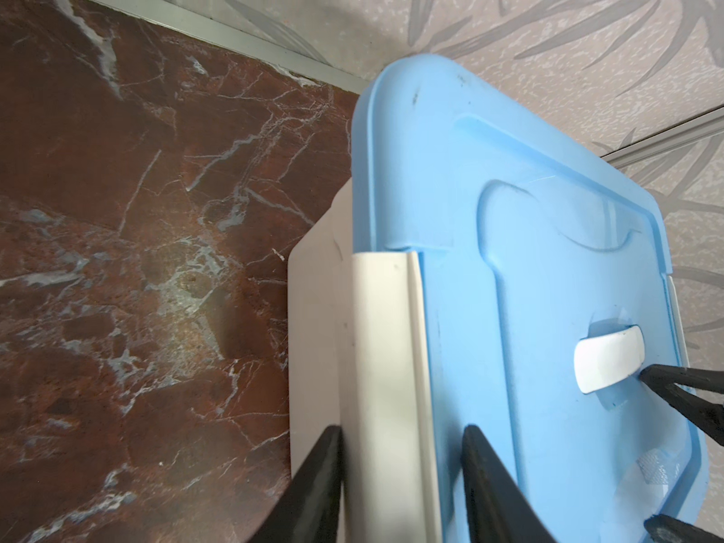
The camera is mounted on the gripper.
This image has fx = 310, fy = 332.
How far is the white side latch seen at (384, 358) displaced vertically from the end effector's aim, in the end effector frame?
Roughly 30 mm up.
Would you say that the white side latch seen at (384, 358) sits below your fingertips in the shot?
No.
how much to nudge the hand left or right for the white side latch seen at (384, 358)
Just about 4 mm left.
